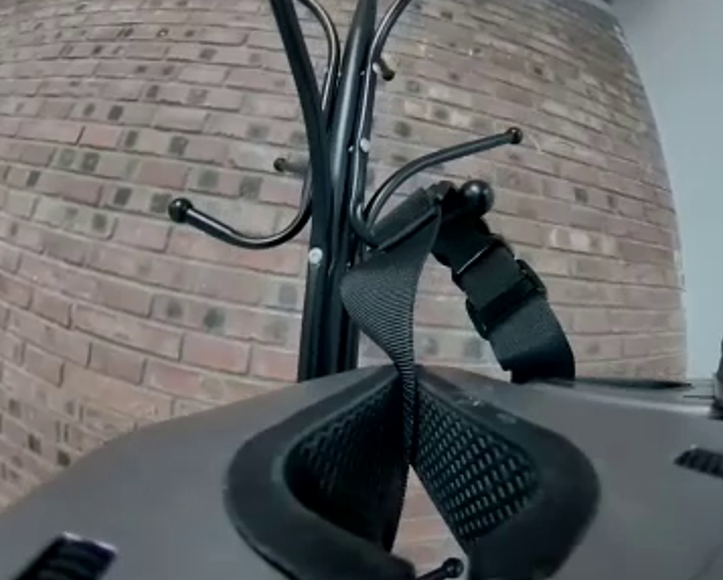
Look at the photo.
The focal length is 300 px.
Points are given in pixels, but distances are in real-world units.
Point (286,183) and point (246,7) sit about 20.1 inches from each other.
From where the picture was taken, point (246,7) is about 20.9 inches away.
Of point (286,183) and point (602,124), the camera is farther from point (602,124).
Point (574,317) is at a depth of 22.3 inches.
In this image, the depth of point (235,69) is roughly 20.6 inches.
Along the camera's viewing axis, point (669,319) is 23.4 inches out.
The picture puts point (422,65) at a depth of 22.2 inches.
